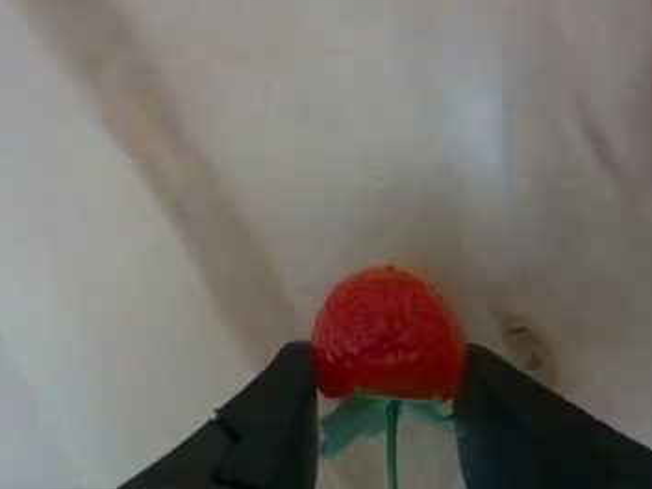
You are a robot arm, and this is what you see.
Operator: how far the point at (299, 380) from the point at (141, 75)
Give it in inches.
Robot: 2.6 inches.
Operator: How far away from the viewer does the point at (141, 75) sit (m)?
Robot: 0.116 metres.
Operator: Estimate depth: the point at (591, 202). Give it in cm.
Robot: 10.7 centimetres.
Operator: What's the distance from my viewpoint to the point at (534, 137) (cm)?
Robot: 10.8 centimetres.
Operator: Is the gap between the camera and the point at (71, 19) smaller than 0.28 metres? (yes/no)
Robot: Yes.
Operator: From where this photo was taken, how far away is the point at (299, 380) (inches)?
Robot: 3.5 inches.
